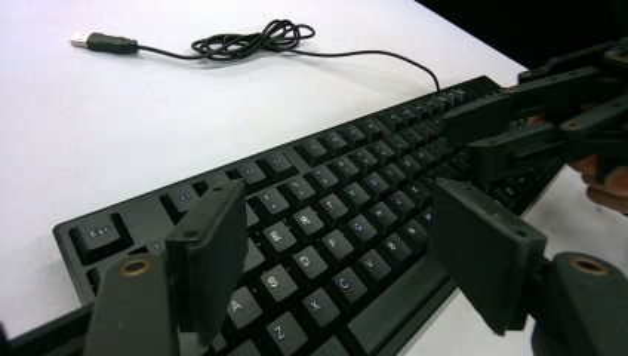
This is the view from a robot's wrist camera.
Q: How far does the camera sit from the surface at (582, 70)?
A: 7.6 inches
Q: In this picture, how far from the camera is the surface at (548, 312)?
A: 2.4 inches
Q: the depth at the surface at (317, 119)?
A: 10.6 inches
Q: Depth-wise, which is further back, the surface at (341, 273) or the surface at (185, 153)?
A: The surface at (185, 153)
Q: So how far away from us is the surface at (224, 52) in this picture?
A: 11.2 inches
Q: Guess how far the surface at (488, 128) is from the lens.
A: 8.1 inches
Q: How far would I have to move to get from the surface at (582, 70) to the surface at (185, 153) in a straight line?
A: 9.8 inches
